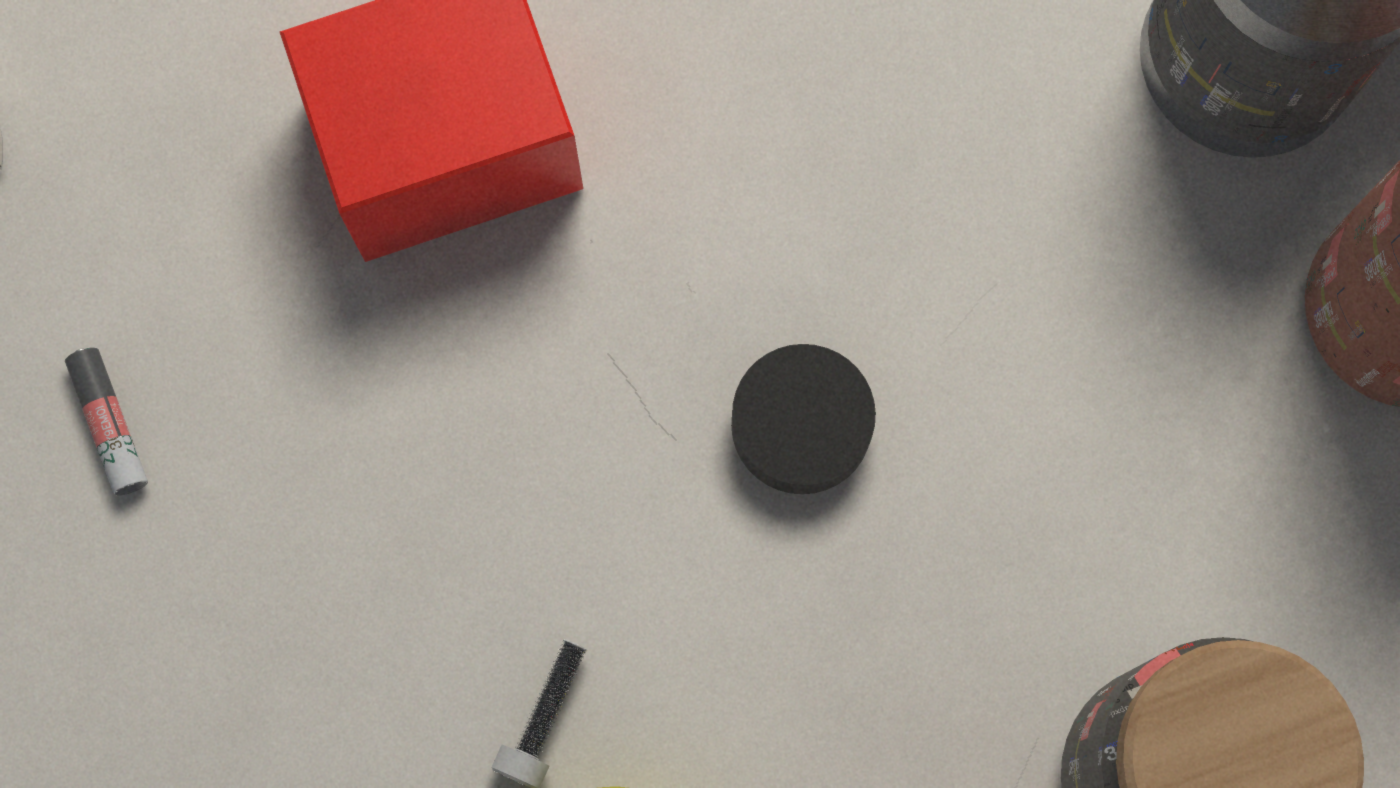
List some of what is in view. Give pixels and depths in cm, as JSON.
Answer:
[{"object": "cap", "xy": [802, 418], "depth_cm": 71.2}, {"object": "bolt", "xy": [524, 755], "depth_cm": 69.5}]

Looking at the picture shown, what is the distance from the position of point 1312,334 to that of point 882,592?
150mm

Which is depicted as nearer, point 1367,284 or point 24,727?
point 1367,284

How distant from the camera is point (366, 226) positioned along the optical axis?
70.5cm

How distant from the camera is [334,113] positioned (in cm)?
69.1

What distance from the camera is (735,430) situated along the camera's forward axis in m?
0.711

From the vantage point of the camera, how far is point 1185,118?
29.00 inches

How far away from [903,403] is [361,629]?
174mm

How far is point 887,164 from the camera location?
74.6 centimetres

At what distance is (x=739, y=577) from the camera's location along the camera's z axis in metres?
0.720

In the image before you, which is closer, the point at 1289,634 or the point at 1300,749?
the point at 1300,749

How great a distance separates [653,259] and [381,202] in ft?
0.302

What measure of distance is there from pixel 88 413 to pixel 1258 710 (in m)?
0.346

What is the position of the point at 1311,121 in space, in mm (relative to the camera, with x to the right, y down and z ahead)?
(179, -80, 716)

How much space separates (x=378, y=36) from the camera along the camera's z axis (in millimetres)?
695

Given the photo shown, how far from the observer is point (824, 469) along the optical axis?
0.709m

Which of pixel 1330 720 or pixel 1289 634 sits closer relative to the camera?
pixel 1330 720

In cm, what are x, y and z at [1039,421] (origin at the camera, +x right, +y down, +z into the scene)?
(10.1, 0.8, 72.9)
